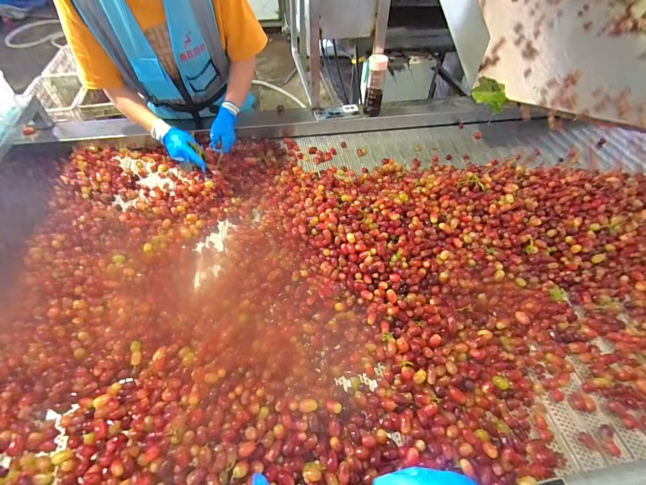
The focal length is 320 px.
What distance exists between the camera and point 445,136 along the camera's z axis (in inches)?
47.95

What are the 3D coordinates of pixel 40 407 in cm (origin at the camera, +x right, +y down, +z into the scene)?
(-52.6, 30.7, 60.1)

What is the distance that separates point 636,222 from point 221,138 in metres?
1.222

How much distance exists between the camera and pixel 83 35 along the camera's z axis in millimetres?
864

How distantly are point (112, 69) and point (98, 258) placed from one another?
55.8 centimetres

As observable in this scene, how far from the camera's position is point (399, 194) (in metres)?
0.922

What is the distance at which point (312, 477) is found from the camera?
534 millimetres

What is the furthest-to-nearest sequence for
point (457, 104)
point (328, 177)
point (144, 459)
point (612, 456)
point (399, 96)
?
point (399, 96) > point (457, 104) > point (328, 177) > point (612, 456) > point (144, 459)

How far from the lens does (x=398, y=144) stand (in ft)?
3.843

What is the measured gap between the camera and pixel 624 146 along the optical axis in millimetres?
1158

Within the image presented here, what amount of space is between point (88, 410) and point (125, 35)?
917 millimetres

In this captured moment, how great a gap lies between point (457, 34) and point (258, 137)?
2.554 ft

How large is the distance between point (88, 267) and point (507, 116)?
1.307 m

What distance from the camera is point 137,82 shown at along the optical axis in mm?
973

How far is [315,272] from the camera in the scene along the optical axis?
79.4 cm

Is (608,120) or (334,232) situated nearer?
(334,232)

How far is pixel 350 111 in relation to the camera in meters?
1.192

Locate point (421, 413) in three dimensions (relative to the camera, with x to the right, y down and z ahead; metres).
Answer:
(0.185, 0.320, 0.603)

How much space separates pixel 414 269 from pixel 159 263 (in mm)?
630

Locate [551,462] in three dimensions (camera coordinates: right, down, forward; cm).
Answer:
(40.6, 39.1, 57.1)

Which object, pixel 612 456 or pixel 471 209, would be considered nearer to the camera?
pixel 612 456

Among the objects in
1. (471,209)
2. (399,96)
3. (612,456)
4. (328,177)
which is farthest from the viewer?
(399,96)

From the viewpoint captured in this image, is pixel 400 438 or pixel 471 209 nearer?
pixel 400 438
